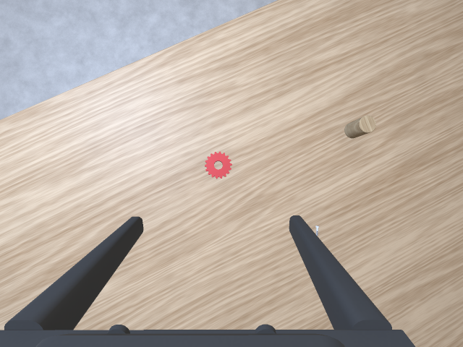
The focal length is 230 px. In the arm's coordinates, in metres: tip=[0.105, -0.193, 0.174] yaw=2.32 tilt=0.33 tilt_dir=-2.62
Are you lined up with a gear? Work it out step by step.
Gear: pixel (213, 160)
Where the gripper would land: (216, 198)
Offset right in the image ≈ -0.004 m
Offset up in the image ≈ 0.061 m
Image right, in the arm's axes = (cos(yaw), sin(yaw)) = (cos(2.32), sin(2.32)) = (-0.681, 0.732)
Image up, in the arm's axes = (-sin(yaw), cos(yaw)) = (-0.732, -0.681)
Move = offset right · image right + offset up · image up = -0.004 · (-0.681, 0.732) + 0.061 · (-0.732, -0.681) = (-0.042, -0.044) m
Target = tip + move = (0.105, -0.193) + (-0.042, -0.044) = (0.063, -0.237) m
Distance to move = √((-0.042)² + (-0.044)²) = 0.061 m
Lined up (within 0.02 m)? 0.061 ≥ 0.02, so no
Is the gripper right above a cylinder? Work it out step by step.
Cylinder: pixel (360, 126)
Where the gripper would land: (216, 198)
Offset right in the image ≈ 0.225 m
Offset up in the image ≈ 0.113 m
Image right, in the arm's axes = (cos(yaw), sin(yaw)) = (cos(2.32), sin(2.32)) = (-0.681, 0.732)
Image up, in the arm's axes = (-sin(yaw), cos(yaw)) = (-0.732, -0.681)
Move = offset right · image right + offset up · image up = 0.225 · (-0.681, 0.732) + 0.113 · (-0.732, -0.681) = (-0.236, 0.088) m
Target = tip + move = (0.105, -0.193) + (-0.236, 0.088) = (-0.131, -0.105) m
Distance to move = √((-0.236)² + 0.088²) = 0.252 m
Lined up (within 0.02 m)? 0.252 ≥ 0.02, so no
